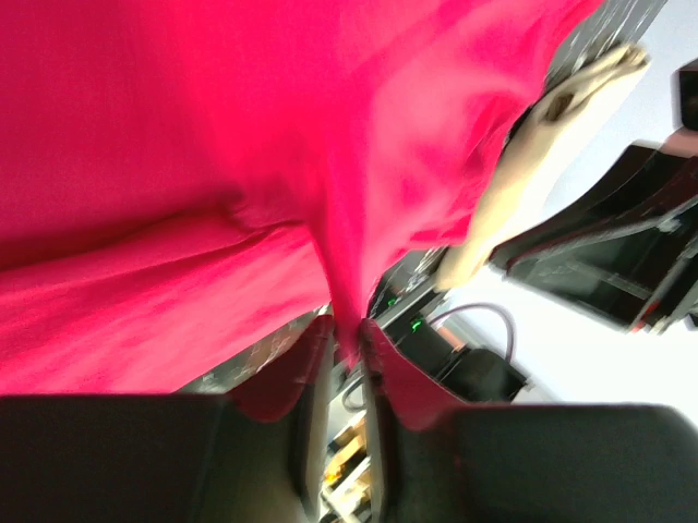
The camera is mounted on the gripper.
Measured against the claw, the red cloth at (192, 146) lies left.
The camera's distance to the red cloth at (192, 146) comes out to four inches.
